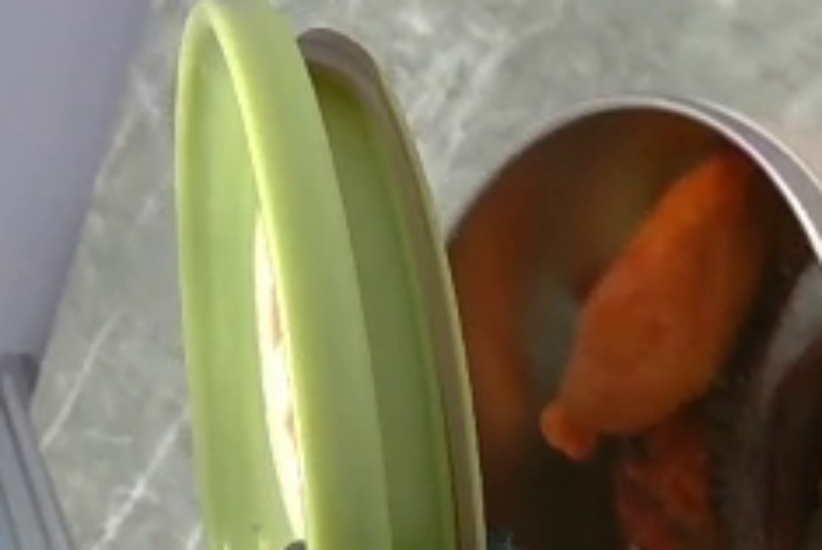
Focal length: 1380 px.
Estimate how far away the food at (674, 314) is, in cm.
23.3
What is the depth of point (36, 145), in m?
0.608
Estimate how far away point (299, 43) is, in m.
0.141
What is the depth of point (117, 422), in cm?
55.5
